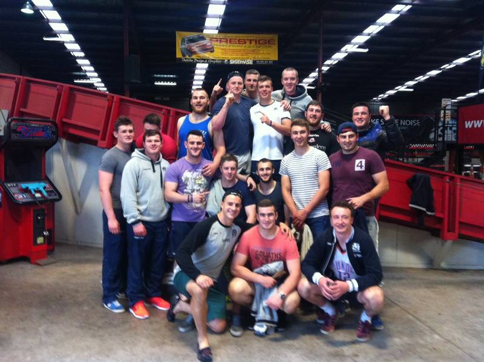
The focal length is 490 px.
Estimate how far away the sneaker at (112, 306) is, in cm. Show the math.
Edge pixels: (103, 305), (123, 305)
Real size across the view: about 20.3 cm
Apparent size = 123 - 103 = 20 px
Distance from the camera = focal length * real size / apparent size = 490 * 20.3 / 20 = 497.4 cm
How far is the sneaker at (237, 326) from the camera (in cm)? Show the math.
Edge pixels: (236, 313), (236, 337)
Real size across the view: about 20.7 cm
Apparent size = 337 - 313 = 24 px
Distance from the camera = focal length * real size / apparent size = 490 * 20.7 / 24 = 422.6 cm
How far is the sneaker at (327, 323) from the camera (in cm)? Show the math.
Edge pixels: (328, 314), (325, 334)
Real size across the view: about 18.2 cm
Apparent size = sqrt((328 - 325)^2 + (334 - 314)^2) = 20 px
Distance from the camera = focal length * real size / apparent size = 490 * 18.2 / 20 = 445.9 cm
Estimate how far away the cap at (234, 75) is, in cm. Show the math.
Edge pixels: (227, 77), (243, 75)
Real size across the view: about 17.5 cm
Apparent size = sqrt((243 - 227)^2 + (77 - 75)^2) = 16 px
Distance from the camera = focal length * real size / apparent size = 490 * 17.5 / 16 = 535.9 cm
